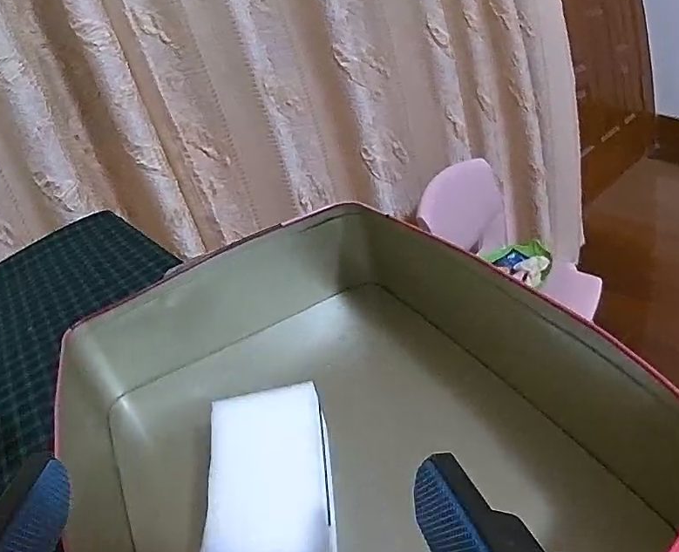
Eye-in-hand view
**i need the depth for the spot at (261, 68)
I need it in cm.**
around 74.1 centimeters

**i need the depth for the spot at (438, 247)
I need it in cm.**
around 24.6 centimeters

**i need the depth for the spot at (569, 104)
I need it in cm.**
around 121.8 centimeters

